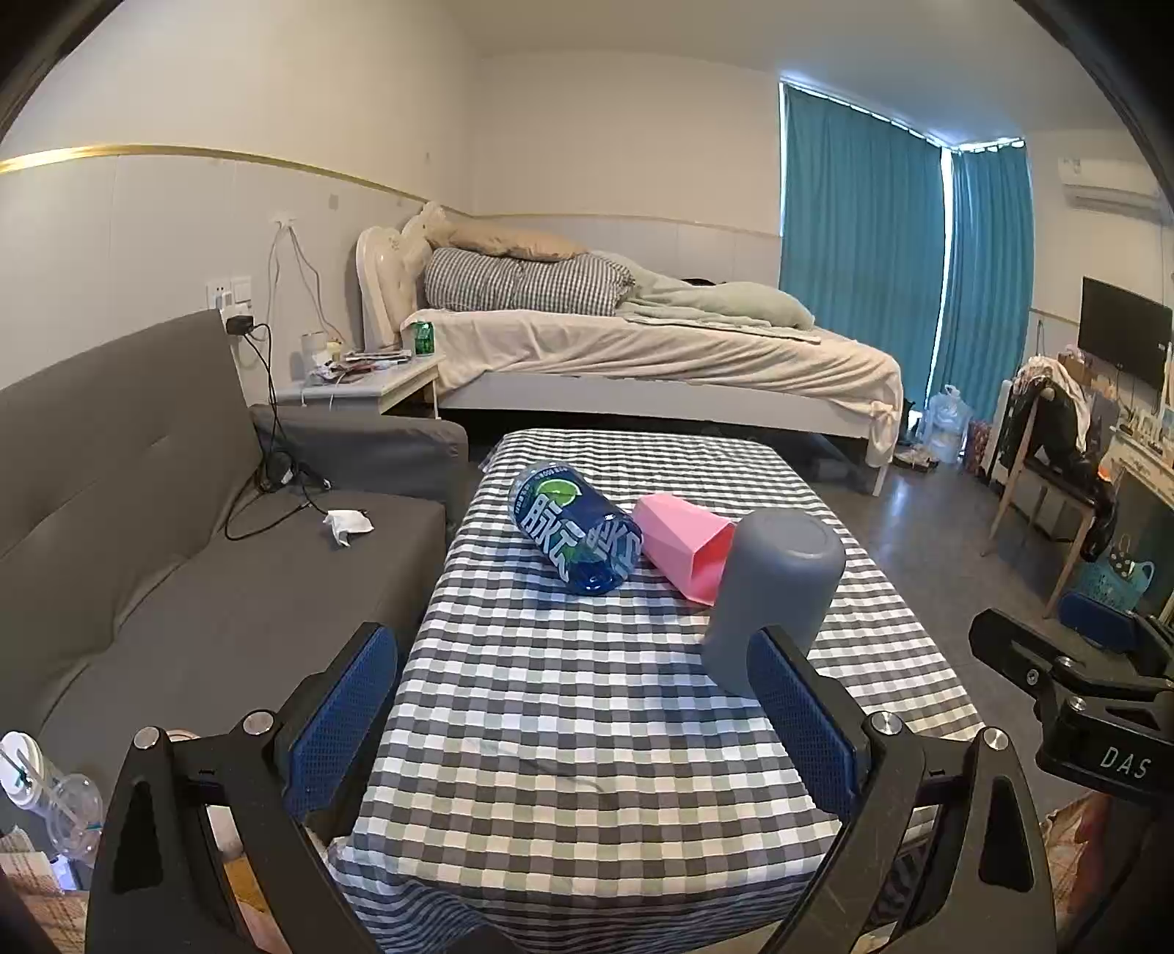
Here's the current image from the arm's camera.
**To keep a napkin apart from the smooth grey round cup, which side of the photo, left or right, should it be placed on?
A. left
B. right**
A.

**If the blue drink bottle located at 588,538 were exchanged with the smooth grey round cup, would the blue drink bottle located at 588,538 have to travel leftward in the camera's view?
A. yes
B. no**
B.

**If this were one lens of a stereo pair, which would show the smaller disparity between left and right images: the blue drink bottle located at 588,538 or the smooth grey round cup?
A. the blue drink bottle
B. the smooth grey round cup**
A.

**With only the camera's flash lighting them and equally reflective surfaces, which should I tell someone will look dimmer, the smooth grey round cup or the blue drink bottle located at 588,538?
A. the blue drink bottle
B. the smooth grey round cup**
A.

